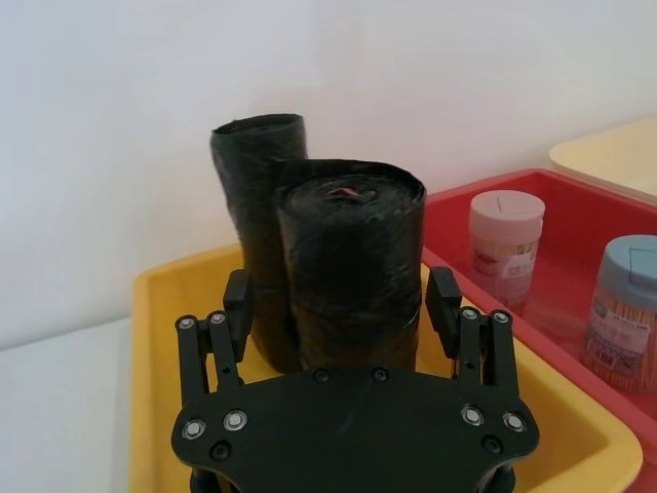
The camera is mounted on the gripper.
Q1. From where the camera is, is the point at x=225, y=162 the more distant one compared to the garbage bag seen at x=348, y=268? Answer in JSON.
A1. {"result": true}

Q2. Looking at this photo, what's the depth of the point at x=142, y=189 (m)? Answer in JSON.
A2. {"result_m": 0.333}

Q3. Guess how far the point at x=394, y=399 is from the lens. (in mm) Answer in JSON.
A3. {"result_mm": 113}

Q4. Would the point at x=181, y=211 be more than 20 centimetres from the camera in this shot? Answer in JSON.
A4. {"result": true}

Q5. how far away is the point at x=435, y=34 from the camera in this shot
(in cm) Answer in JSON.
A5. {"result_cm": 34.6}

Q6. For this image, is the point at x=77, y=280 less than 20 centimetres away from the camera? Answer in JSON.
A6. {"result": false}

